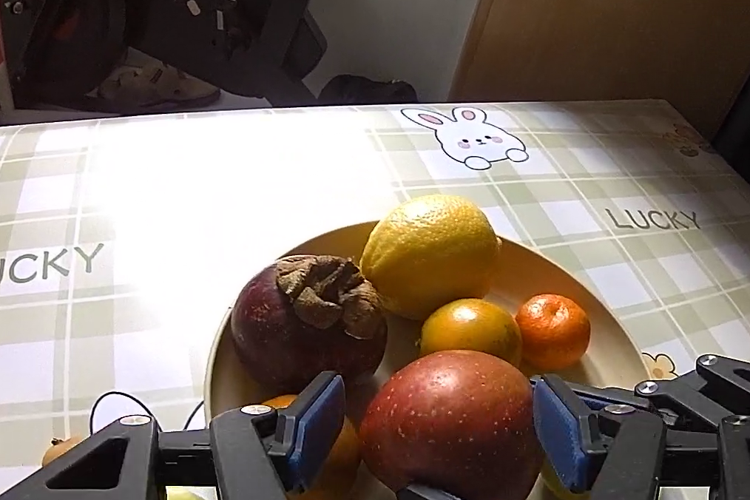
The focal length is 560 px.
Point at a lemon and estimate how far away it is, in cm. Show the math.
Location: (467, 323)
Opposite edges: (423, 324), (520, 334)
Apparent span = √((520 − 423)² + (334 − 324)²) = 98 px
Real span ≈ 4.0 cm
Distance = focal length × real span ÷ apparent span = 560 × 4.0 ÷ 98 = 22.9 cm
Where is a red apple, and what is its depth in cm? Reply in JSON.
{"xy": [450, 424], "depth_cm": 15.9}
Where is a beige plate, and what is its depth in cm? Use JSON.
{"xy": [611, 360], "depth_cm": 26.1}
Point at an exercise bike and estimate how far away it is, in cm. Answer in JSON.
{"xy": [77, 3], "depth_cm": 81.3}
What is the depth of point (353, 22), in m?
1.20
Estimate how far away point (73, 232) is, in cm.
25.2
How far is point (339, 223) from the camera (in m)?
0.31
